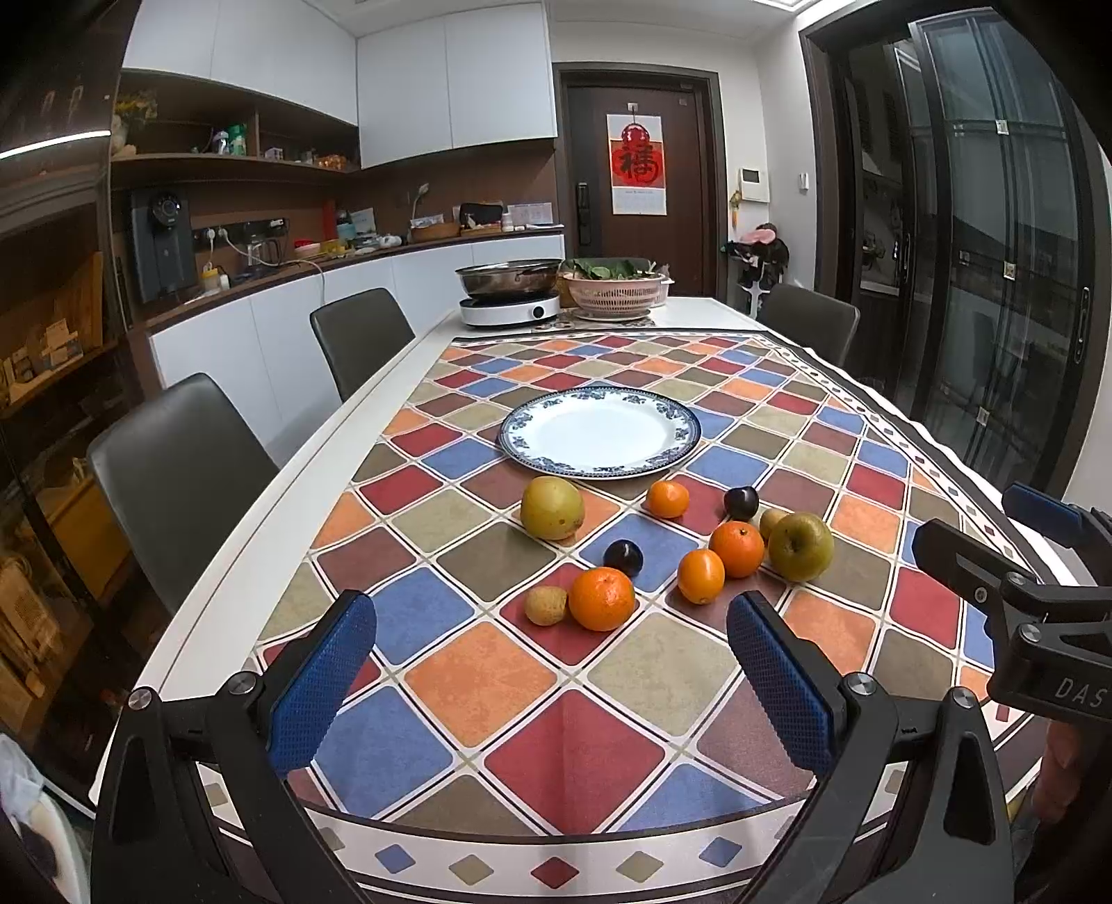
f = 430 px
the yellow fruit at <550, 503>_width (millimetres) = 46
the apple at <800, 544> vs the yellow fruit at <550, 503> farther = yellow fruit
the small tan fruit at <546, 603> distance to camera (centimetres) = 24.7
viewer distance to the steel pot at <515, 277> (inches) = 34.8
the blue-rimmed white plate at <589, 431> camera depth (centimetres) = 47.0
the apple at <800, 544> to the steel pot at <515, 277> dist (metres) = 0.838
